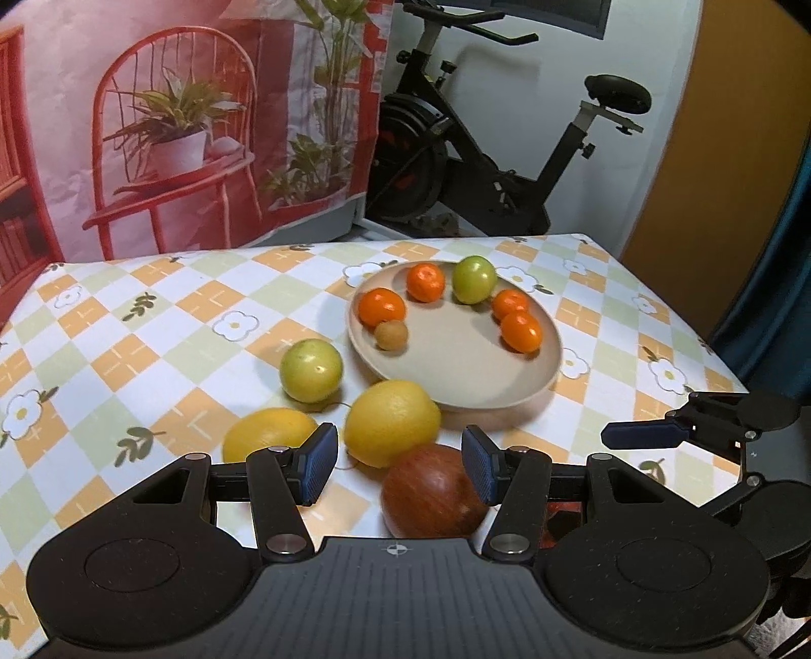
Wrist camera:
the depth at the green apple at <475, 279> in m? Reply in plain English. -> As far as I can tell, the green apple at <475, 279> is 0.368 m from the camera.
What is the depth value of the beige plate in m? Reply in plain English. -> The range from the camera to the beige plate is 0.312 m.
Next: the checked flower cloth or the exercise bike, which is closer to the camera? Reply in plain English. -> Of the checked flower cloth and the exercise bike, the one in front from the camera's view is the checked flower cloth.
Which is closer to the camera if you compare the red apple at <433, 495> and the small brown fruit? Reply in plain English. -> From the camera's viewpoint, the closer of the red apple at <433, 495> and the small brown fruit is the red apple.
